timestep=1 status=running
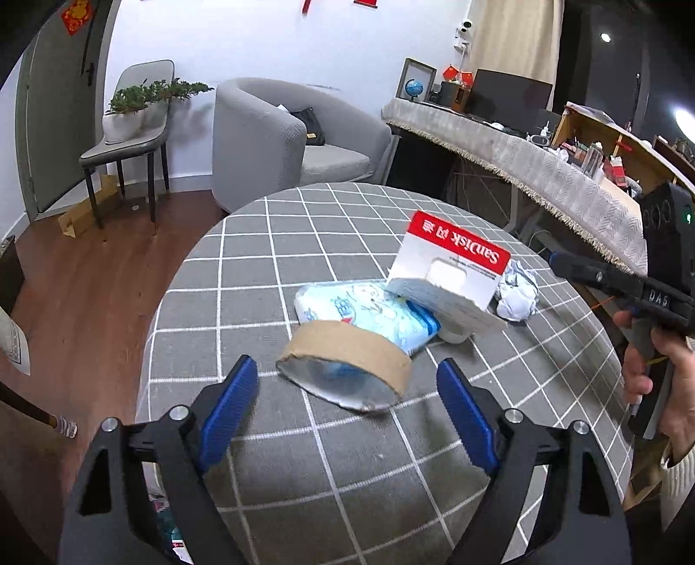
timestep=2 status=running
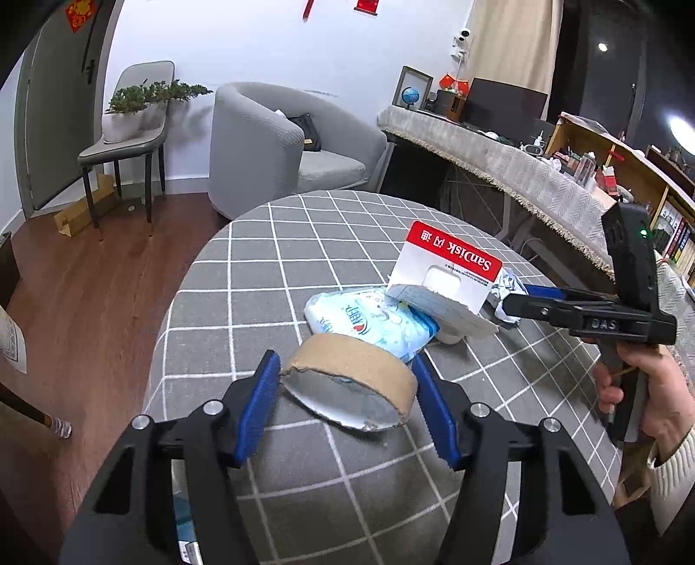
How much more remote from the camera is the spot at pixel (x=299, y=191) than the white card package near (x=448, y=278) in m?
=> Approximately 0.681 metres.
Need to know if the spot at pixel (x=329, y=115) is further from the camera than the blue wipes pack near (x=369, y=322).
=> Yes.
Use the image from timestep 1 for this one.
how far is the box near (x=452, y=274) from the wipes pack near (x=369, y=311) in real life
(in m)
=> I'd say 0.072 metres.
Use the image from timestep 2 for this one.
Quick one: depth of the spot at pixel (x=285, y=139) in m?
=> It's about 0.673 metres away.
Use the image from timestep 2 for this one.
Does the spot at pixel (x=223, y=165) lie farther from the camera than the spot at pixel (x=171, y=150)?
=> No.
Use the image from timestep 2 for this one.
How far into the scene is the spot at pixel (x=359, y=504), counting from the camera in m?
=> It's 0.090 metres away.
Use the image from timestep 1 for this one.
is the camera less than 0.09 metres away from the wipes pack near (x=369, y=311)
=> No.
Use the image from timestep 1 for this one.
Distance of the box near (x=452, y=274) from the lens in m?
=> I'd say 0.174 metres.
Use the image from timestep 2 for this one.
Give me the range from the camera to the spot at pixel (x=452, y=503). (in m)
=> Its depth is about 0.094 metres.
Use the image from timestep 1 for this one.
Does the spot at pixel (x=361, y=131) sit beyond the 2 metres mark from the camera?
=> No.
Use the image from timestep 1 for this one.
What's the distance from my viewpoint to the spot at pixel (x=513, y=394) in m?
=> I'd say 0.143 metres.
